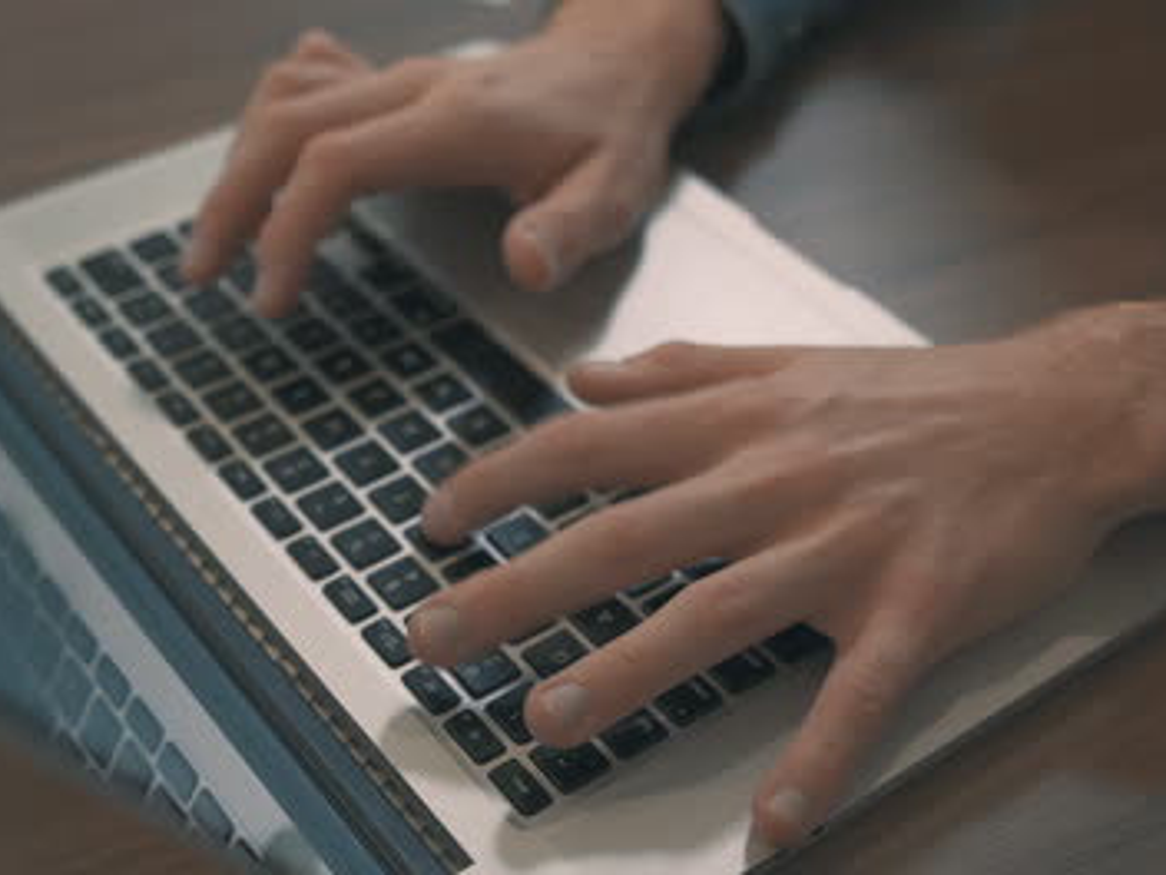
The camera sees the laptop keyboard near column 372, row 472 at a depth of 786 millimeters.
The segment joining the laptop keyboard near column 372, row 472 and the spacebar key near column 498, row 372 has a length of 63 millimeters.
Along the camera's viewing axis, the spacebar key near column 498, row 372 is 821 millimeters out.
